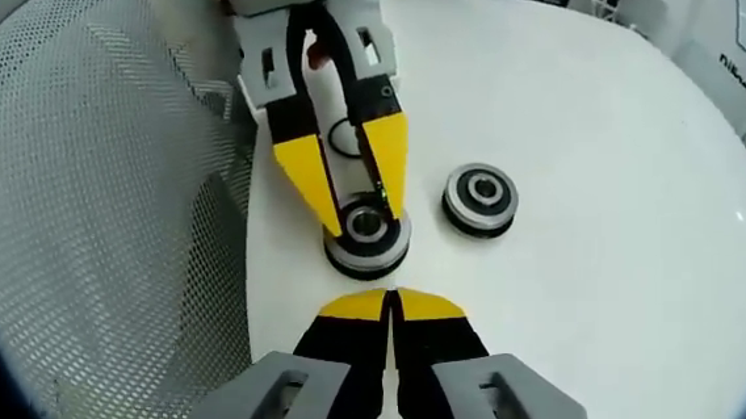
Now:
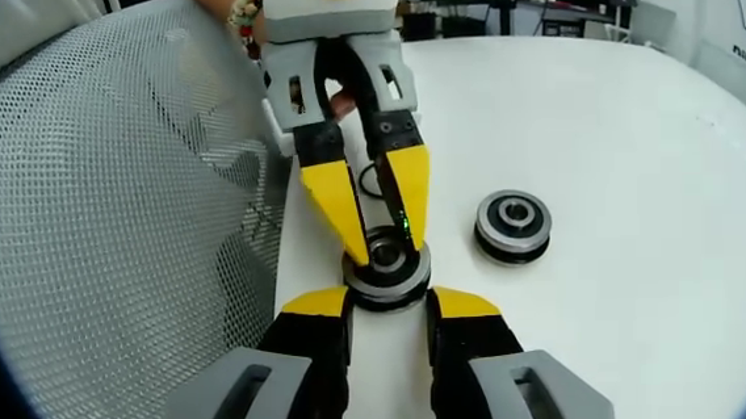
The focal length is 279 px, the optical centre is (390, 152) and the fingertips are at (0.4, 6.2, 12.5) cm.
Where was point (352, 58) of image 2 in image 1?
[328, 21]
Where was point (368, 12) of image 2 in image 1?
out of view
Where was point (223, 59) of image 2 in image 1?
[196, 2]
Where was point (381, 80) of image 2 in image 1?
[358, 44]
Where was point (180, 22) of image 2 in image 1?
out of view
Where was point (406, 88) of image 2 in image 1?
[385, 52]
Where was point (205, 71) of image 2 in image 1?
[179, 12]
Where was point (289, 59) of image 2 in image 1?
[260, 30]
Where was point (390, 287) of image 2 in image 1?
[371, 257]
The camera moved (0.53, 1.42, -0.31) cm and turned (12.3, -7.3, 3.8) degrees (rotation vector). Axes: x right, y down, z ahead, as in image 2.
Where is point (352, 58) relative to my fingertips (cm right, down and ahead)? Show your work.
In image 1: (328, 21)
Lens distortion: too large to triangulate
Depth by eye ≈ 15.4 cm
Right of the camera ≈ -2.2 cm
Down from the camera ≈ -5.5 cm
Offset = (right, down, depth) − fingertips = (-2.2, -5.5, 15.4) − (0.4, 6.2, 12.5) = (-2.6, -11.7, 2.9) cm
If I closed now, would that point be between the fingertips? no
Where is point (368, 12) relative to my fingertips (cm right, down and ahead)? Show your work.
In image 1: out of view, so can't triangulate
Depth by eye ≈ 13.2 cm
Right of the camera ≈ -1.2 cm
Down from the camera ≈ -7.3 cm
Offset = (right, down, depth) − fingertips = (-1.2, -7.3, 13.2) − (0.4, 6.2, 12.5) = (-1.6, -13.5, 0.7) cm
If I closed now, would that point be between the fingertips? no
